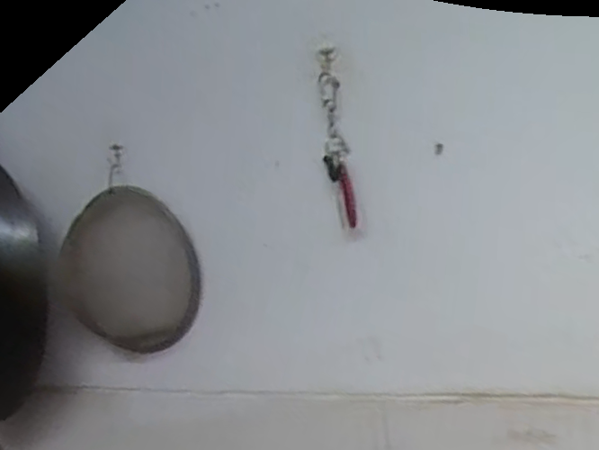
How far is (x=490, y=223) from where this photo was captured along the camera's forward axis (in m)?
0.637

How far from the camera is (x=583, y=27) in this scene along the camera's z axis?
57.8cm

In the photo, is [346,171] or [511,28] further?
[346,171]

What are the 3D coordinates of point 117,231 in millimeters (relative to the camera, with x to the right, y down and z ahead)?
(-239, 9, 843)

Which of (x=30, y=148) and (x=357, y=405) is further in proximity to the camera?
(x=30, y=148)

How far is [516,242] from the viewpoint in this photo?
63.2cm

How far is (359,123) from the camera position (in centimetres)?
66.8

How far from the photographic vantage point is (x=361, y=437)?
2.313 ft

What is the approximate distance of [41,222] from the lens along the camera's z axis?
0.828 meters

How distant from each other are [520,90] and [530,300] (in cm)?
20.5

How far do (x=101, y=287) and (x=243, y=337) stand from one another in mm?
203

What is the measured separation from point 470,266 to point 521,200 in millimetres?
83

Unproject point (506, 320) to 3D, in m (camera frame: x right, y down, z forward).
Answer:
(0.209, 0.097, 0.647)

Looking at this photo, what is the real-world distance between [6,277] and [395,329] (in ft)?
1.491

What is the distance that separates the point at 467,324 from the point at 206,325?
344 millimetres

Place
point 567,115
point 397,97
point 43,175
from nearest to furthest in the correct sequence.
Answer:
point 567,115
point 397,97
point 43,175

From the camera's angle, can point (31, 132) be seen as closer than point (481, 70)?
No

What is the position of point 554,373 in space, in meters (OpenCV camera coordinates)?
(0.250, 0.145, 0.629)

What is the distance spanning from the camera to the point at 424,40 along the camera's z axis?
0.630 meters

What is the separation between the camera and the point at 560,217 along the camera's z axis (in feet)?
2.003

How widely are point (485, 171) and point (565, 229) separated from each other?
9.3 centimetres

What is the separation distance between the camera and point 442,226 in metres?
0.650

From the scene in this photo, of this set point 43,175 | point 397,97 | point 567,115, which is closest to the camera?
point 567,115
